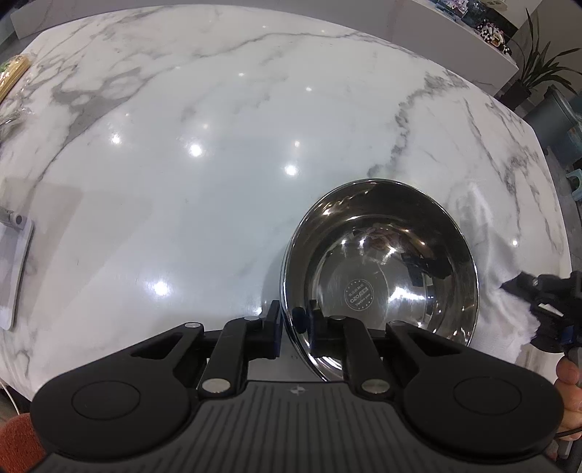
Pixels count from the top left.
Query: Depth to point (492, 311), please. I need it in cm. Answer in JSON.
Result: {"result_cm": 22.4}
Query: Depth to point (200, 134), please. I need it in cm. Answer in JSON.
Result: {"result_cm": 21.7}
Query: Depth to point (181, 357), please. I need it in cm. Answer in JSON.
Result: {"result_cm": 6.9}
Query: Depth to point (454, 302), please. I need it in cm. Answer in JSON.
Result: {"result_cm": 16.1}
Query: Depth to point (301, 338), please. I need it in cm. Answer in JSON.
Result: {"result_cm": 14.0}
Query: Depth to point (451, 241), please. I need it in cm. Answer in JSON.
Result: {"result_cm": 16.7}
Query: Find the distance between point (478, 210) and the camera. I need it in cm. Answer in JSON.
Result: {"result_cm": 25.9}
